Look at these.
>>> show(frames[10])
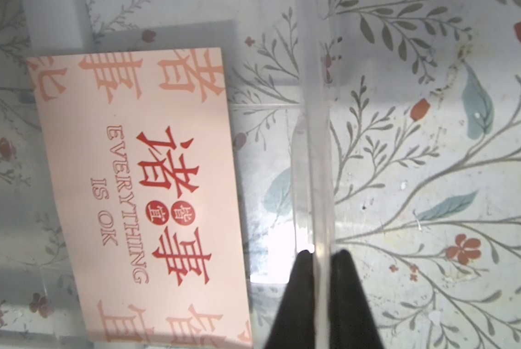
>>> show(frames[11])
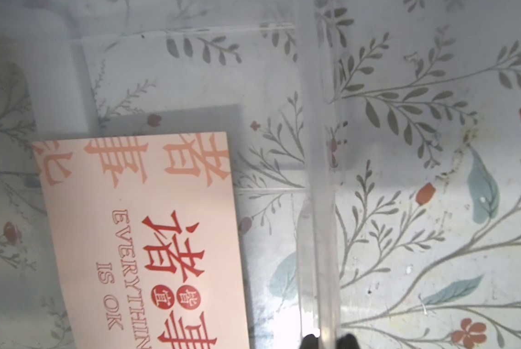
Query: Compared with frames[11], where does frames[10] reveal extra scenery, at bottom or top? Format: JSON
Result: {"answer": "bottom"}
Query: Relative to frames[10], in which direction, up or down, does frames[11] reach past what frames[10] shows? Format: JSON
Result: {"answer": "up"}
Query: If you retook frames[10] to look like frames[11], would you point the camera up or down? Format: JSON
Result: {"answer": "up"}
